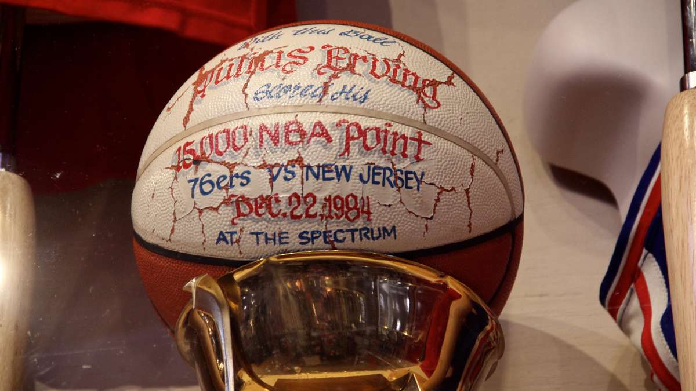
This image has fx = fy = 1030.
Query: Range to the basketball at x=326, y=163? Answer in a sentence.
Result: That's 62.2 centimeters.
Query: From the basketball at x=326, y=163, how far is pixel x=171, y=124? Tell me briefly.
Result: Roughly 11.6 centimeters.
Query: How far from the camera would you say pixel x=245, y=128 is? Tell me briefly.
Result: 63.4 centimeters from the camera.
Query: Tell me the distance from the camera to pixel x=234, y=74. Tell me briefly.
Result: Depth: 66.1 centimeters.
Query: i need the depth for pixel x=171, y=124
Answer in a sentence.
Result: I'd say 67.1 centimeters.
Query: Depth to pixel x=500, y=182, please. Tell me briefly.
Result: About 66.8 centimeters from the camera.
